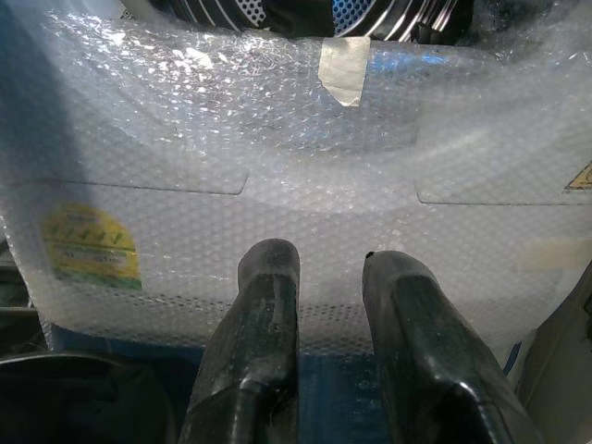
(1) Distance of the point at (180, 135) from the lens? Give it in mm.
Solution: I'd estimate 273 millimetres.
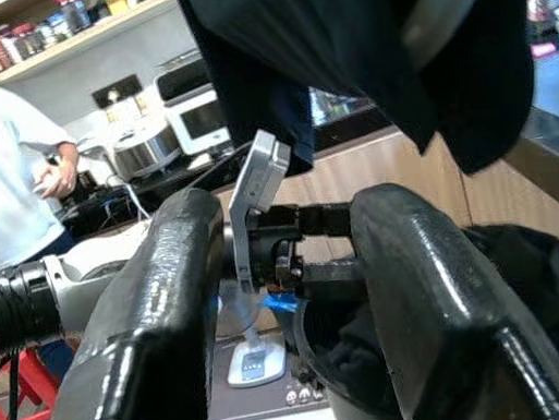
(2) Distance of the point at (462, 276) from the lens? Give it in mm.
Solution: I'd estimate 64 millimetres.
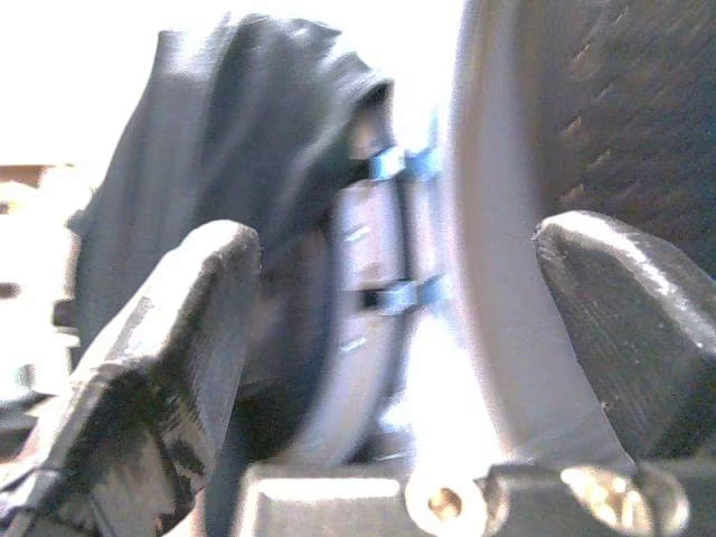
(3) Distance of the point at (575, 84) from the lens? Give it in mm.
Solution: I'd estimate 288 millimetres.
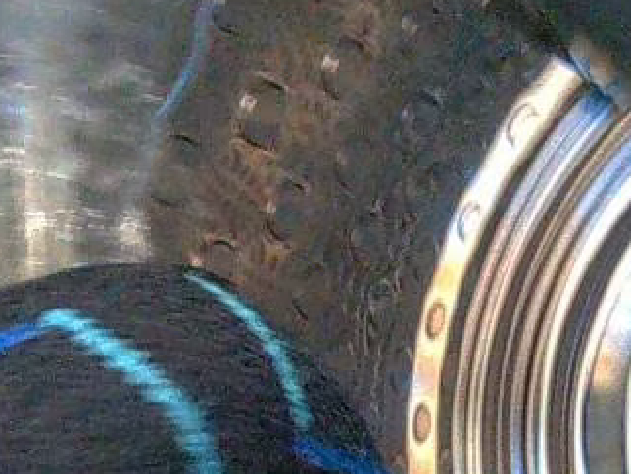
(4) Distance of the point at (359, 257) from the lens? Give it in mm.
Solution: I'd estimate 410 millimetres.
